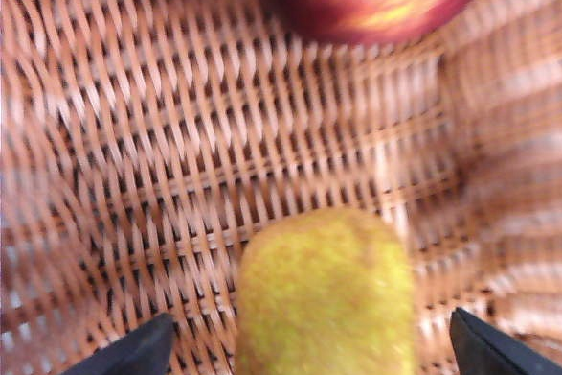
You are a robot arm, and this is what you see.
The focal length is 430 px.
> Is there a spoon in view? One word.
No
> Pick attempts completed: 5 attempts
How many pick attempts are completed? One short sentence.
5 attempts have been completed.
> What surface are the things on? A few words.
Brown woven wicker
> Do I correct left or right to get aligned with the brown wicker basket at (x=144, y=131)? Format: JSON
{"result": "left"}
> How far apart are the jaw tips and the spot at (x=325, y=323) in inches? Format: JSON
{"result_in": 0.7}
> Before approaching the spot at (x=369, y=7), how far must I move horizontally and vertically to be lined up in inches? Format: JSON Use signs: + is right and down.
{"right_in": 0.5, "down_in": -3.2}
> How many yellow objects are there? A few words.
One yellow object
